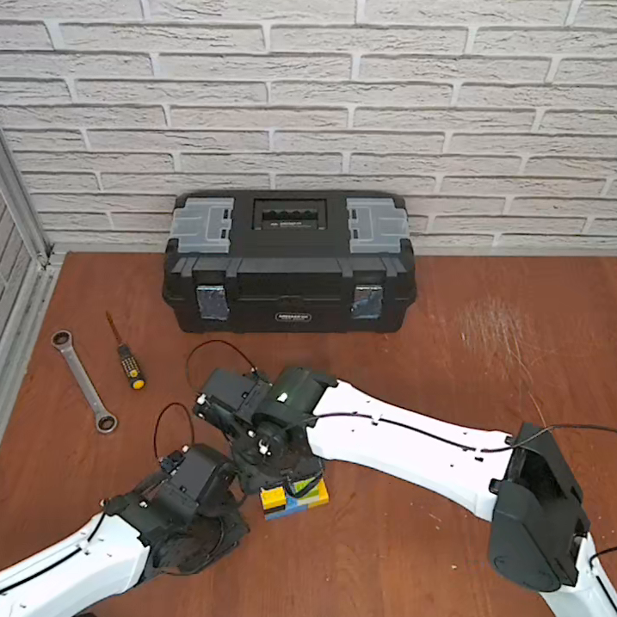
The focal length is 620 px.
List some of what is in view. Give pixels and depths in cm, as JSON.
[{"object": "silver combination wrench", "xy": [104, 422], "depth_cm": 98.6}, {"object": "yellow black screwdriver", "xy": [130, 367], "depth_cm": 102.5}, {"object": "black plastic toolbox", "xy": [237, 262], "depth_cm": 97.0}]
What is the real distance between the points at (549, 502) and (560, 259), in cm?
77.7
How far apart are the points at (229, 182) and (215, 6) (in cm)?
32.5
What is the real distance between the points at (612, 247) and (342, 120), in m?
0.619
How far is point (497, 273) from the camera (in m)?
1.208
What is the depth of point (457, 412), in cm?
100.5
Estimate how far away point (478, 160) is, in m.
1.115
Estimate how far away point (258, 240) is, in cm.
100.9
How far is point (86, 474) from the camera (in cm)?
93.5
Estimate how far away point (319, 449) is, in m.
0.587
